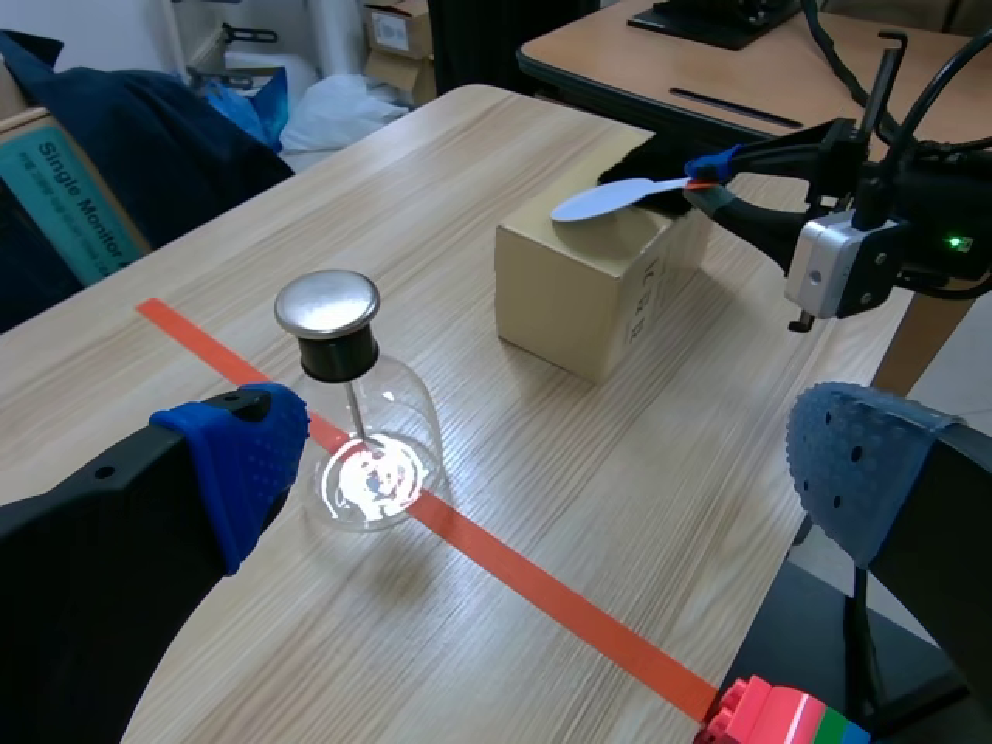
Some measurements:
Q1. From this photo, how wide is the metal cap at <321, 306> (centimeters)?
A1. Around 4.8 centimeters

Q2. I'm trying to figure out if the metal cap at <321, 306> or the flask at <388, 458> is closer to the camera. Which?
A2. The metal cap

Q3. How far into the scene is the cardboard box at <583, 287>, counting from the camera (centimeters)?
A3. Around 39.9 centimeters

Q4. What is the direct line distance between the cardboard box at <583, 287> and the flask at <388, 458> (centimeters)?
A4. Around 16.7 centimeters

